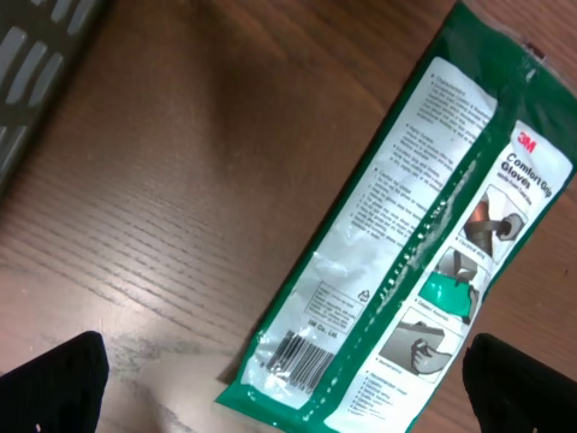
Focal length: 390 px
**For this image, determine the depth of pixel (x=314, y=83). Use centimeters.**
24.0 cm.

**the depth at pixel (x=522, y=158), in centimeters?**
25.7 cm.

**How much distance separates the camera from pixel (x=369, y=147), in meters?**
0.252 m.

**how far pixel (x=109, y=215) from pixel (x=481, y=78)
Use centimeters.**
24.7 cm.

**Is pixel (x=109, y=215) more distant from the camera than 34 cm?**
No.

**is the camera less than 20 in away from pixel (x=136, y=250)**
Yes.

